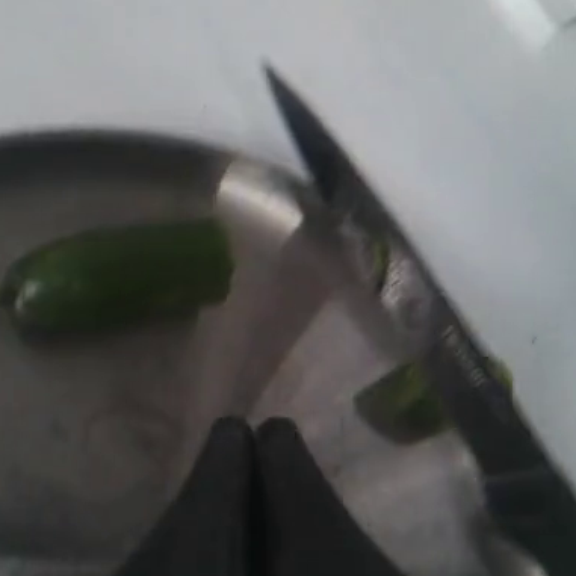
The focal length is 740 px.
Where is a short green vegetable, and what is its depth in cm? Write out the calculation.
Pixel: (106, 278)
Opposite edges: (48, 243), (66, 331)
Apparent size = √((66 − 48)² + (331 − 243)²) = 90 px
Actual size ≈ 2.5 cm
Depth = focal length × actual size / apparent size = 740 × 2.5 / 90 = 20.6 cm
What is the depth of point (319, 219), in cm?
25.9
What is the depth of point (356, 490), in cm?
23.6
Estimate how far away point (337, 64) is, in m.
0.298
